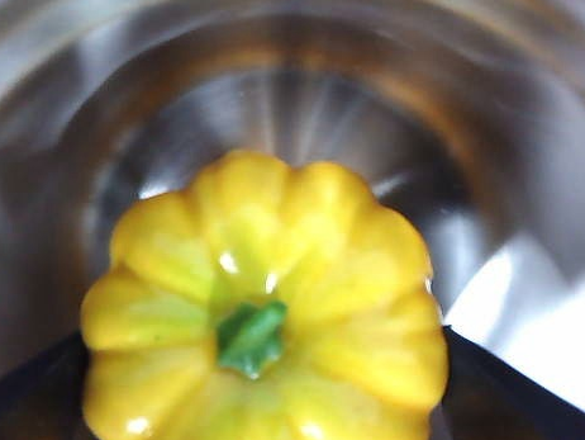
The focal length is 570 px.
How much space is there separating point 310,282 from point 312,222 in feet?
0.037

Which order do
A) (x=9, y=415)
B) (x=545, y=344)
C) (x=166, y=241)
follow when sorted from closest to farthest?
(x=9, y=415) < (x=166, y=241) < (x=545, y=344)

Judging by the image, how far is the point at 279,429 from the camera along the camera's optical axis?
9.4 cm

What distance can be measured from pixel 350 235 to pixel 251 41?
8.6cm

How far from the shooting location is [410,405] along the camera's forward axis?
0.098m

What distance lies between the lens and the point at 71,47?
0.145 m

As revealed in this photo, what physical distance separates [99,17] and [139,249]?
0.071m

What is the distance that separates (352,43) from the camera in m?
0.169

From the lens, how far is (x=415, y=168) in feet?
0.548

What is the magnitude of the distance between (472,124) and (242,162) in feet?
0.275

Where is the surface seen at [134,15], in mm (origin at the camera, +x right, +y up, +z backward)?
(-41, 54, -148)

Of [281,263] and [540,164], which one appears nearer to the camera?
[281,263]

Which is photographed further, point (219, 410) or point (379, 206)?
point (379, 206)

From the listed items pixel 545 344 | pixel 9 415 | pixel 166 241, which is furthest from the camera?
pixel 545 344

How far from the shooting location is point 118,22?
0.482ft

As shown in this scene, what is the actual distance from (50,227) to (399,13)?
0.117 meters

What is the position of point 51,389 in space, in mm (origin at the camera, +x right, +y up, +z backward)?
(-43, -30, -100)

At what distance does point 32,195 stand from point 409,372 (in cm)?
11.1

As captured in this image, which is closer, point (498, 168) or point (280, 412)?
point (280, 412)

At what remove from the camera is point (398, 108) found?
0.168 metres

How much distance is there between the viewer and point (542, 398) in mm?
92

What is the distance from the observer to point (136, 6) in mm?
146

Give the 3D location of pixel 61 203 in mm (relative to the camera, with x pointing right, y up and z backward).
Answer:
(-66, 5, -160)
